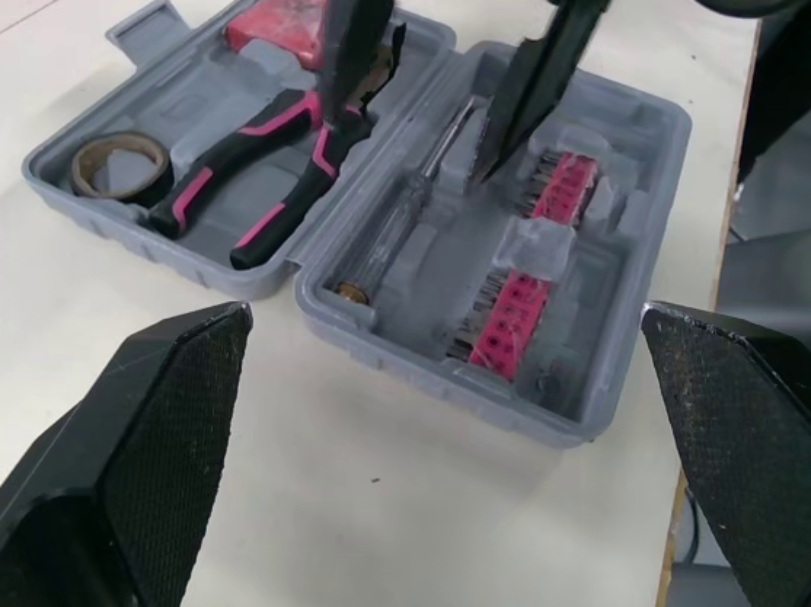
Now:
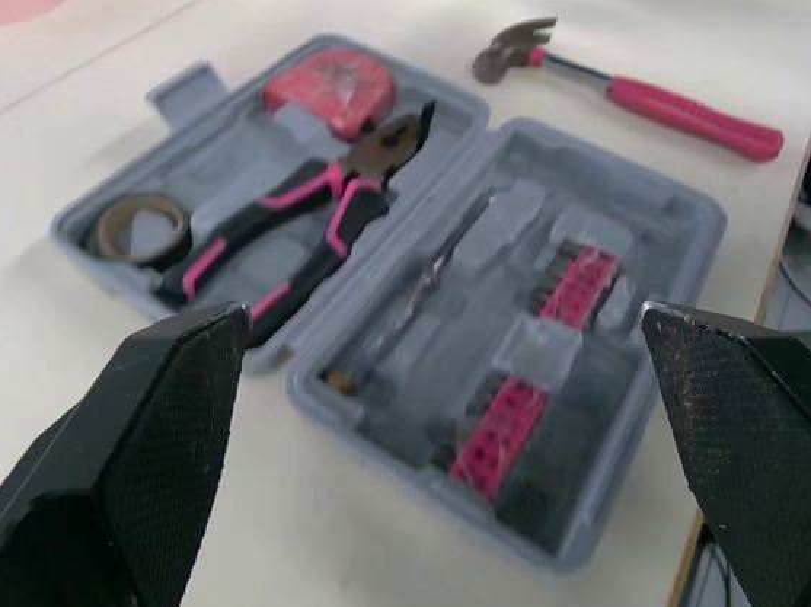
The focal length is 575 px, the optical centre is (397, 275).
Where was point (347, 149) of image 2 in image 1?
[319, 79]
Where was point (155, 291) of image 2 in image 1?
[143, 222]
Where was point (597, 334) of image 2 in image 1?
[587, 228]
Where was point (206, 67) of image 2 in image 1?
[164, 5]
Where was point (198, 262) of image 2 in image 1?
[186, 192]
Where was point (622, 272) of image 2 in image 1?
[602, 174]
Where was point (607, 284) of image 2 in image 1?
[590, 185]
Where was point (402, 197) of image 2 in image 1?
[382, 119]
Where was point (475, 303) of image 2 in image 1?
[466, 213]
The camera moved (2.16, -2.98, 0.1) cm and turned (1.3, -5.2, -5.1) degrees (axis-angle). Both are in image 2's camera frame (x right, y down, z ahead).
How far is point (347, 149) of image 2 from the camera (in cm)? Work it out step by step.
Match in image 1: (319, 79)
Lens distortion: small
Corrected for the turn = (319, 79) rotated by (-1.3, 5.2, 5.1) degrees = (389, 91)
Disparity in y = 91 − 149 = -58 px
Pixels from centre = 91 − 275 = -184 px
Depth = (focal length × move down − pixels from centre × move ahead) / disparity = (575 × (-2.98) − (-184) × 0.1) / (-58) = (-1713.5 − (-18.4)) / (-58) = -1695.1 / (-58) = 29.2 cm
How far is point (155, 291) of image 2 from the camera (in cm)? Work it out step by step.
Match in image 1: (143, 222)
Lens distortion: small
Corrected for the turn = (143, 222) rotated by (-1.3, 5.2, 5.1) degrees = (208, 217)
Disparity in y = 217 − 291 = -74 px
Pixels from centre = 217 − 275 = -58 px
Depth = (focal length × move down − pixels from centre × move ahead) / disparity = (575 × (-2.98) − (-58) × 0.1) / (-74) = (-1713.5 − (-5.8)) / (-74) = -1707.7 / (-74) = 23.1 cm
